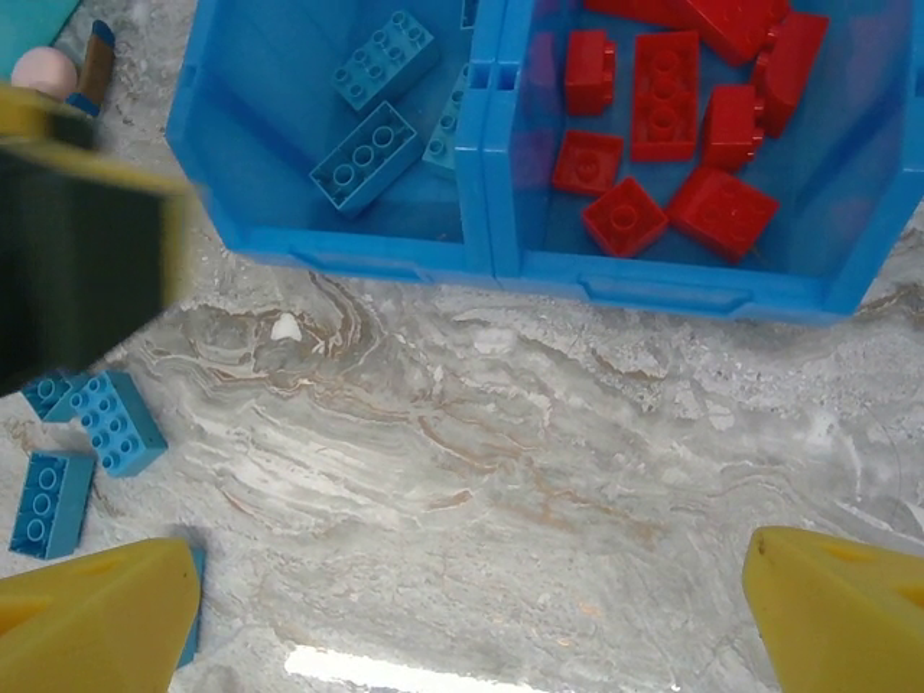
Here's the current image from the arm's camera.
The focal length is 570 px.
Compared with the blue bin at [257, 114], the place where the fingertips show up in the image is lower.
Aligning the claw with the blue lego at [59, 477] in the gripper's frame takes 25.7 cm to the left and 15.4 cm down.
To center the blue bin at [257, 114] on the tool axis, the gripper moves 10.9 cm to the left and 5.7 cm up.
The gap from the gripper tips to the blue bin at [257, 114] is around 28.1 cm.
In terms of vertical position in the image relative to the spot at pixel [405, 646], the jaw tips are further up.
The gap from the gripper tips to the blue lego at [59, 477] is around 37.0 cm.
